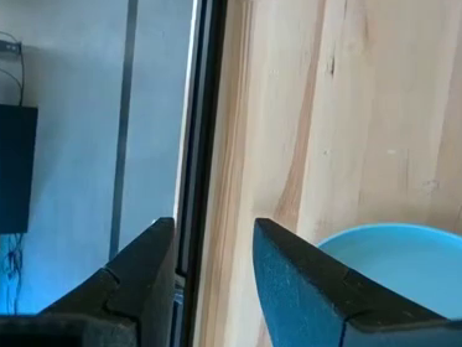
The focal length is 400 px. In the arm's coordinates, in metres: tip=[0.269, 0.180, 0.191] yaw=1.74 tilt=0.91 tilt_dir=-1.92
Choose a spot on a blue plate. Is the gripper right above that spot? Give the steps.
Blue plate: pixel (436, 268)
Where the gripper would land: (446, 208)
Gap right in the picture ~ -0.005 m
Gap up in the picture ~ -0.037 m
Picture right, in the arm's axes = (cos(yaw), sin(yaw)) = (cos(1.74), sin(1.74)) = (-0.168, 0.986)
Picture up, in the arm's axes = (-sin(yaw), cos(yaw)) = (-0.986, -0.168)
Move = gap right * picture right + gap up * picture up = -0.005 * (-0.168, 0.986) + (-0.037) * (-0.986, -0.168) = (0.037, 0.001) m
New position = tip + move = (0.269, 0.180) + (0.037, 0.001) = (0.306, 0.181) m
Length of the move = sqrt(0.037**2 + 0.001**2) = 0.037 m
Lined up (within 0.02 m)? 0.037 >= 0.02, so no
